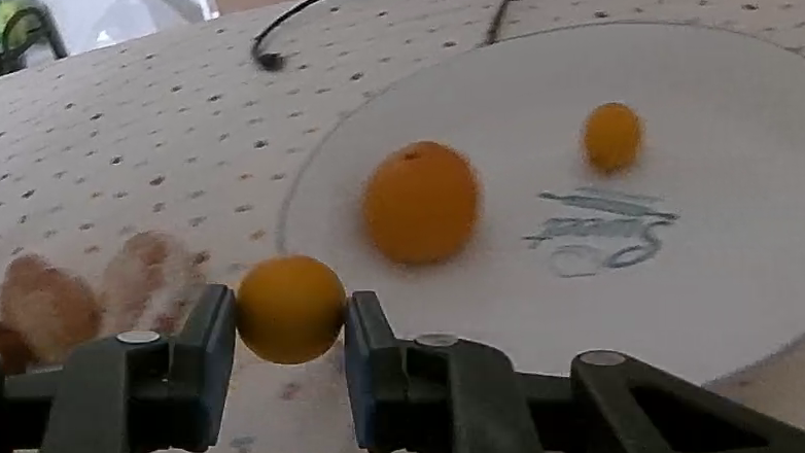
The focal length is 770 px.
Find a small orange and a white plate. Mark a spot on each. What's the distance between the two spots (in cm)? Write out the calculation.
Small orange: at (291, 310), depth ≈ 12.4 cm
White plate: at (788, 100), depth ≈ 23.5 cm
Gap across the image ≈ 18.0 cm
Depth gap = 23.5 − 12.4 = 11.1 cm
Straight-line distance = √(gap across the image² + depth gap²) = √(18.0² + 11.1²) = 21.1 cm
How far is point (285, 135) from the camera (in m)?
0.382
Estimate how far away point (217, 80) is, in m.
0.472
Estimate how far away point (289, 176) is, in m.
0.346
